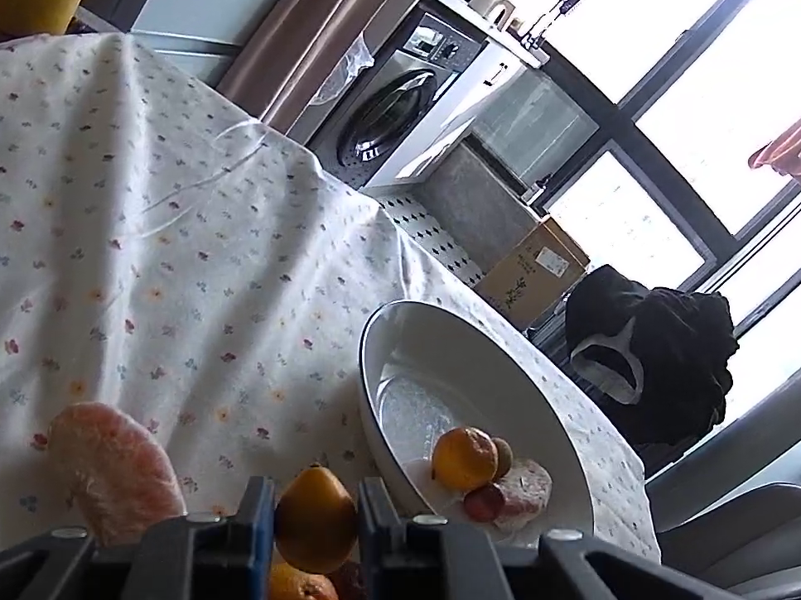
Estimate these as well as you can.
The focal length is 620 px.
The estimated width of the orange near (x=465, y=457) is 1.6 inches.
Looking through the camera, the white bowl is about 16.4 inches away.
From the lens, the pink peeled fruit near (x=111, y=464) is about 8.7 inches away.
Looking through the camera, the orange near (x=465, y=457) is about 13.6 inches away.
